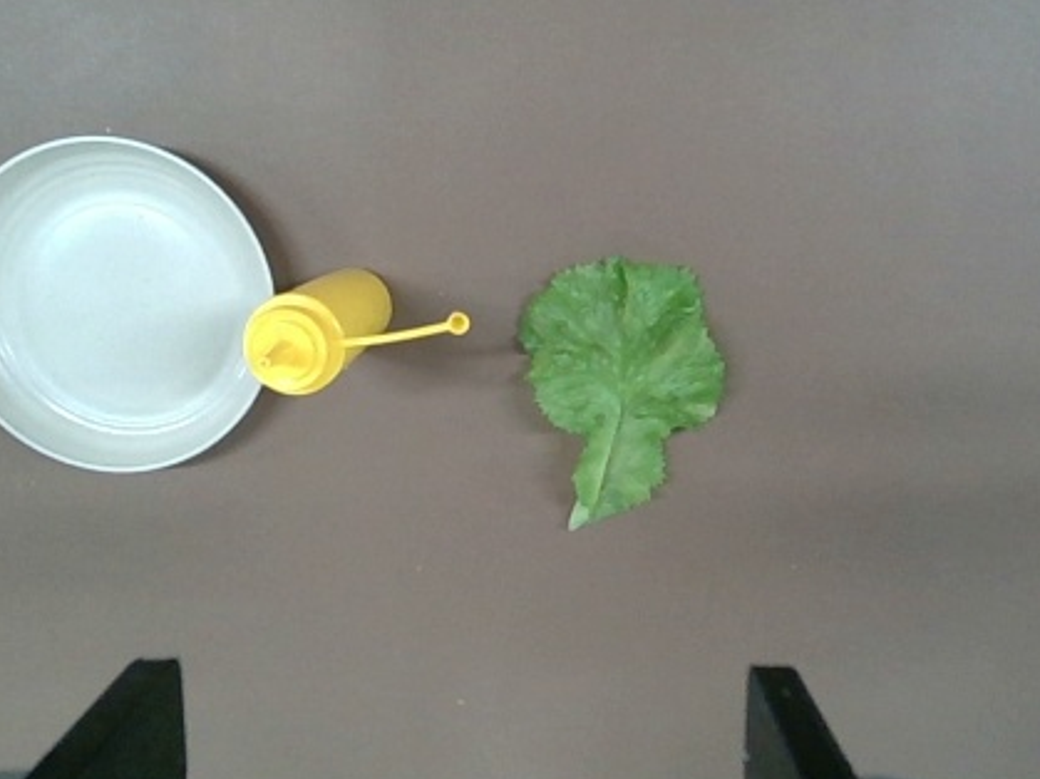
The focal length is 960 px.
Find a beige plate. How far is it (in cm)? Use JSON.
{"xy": [85, 298], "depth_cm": 57.9}
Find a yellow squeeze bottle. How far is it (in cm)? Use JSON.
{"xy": [316, 336], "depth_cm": 42.9}
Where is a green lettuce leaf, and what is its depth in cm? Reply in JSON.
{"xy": [624, 360], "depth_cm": 57.1}
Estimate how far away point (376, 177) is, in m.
0.57
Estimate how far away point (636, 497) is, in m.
0.59
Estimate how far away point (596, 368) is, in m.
0.57
